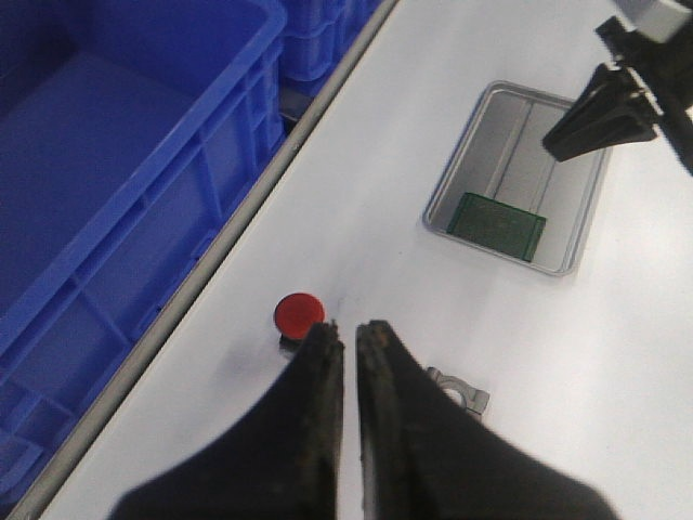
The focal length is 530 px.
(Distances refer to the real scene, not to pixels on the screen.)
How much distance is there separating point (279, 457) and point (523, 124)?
1.950ft

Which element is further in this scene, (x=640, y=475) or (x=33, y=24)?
(x=33, y=24)

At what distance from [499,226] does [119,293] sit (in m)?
0.35

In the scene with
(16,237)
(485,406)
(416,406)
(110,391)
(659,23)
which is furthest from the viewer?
(16,237)

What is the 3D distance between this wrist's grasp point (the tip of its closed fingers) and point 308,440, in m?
0.05

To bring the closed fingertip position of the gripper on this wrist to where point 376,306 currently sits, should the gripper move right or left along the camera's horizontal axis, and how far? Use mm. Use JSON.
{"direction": "right", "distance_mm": 27}

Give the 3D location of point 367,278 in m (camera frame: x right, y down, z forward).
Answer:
(0.019, 0.038, 0.498)

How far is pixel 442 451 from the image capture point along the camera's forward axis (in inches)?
2.57

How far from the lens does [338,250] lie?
0.51 m

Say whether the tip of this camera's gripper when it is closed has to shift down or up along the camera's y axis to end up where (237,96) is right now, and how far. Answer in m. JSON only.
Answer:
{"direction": "up", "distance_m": 0.139}

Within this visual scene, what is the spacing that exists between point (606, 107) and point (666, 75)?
41mm

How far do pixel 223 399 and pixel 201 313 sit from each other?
7.8cm

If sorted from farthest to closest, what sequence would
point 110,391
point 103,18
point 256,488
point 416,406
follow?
1. point 103,18
2. point 110,391
3. point 416,406
4. point 256,488

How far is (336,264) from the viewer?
0.50 meters

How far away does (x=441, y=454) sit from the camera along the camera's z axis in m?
0.06

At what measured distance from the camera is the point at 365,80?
63.6 cm

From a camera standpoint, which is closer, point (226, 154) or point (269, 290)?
point (226, 154)

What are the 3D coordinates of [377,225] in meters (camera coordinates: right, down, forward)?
(0.030, -0.012, 0.529)

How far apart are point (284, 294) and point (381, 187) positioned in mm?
155

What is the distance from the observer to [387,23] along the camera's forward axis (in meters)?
0.69

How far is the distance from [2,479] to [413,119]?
19.16 inches

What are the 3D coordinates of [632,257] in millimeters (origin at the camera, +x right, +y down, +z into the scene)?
(270, 18, 509)

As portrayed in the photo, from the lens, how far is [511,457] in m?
0.06

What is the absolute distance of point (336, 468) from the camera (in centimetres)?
7.6

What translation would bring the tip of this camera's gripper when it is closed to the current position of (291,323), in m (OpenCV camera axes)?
(-0.040, 0.029, 0.274)

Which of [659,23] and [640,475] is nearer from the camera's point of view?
[659,23]

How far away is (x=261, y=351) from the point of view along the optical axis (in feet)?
1.49
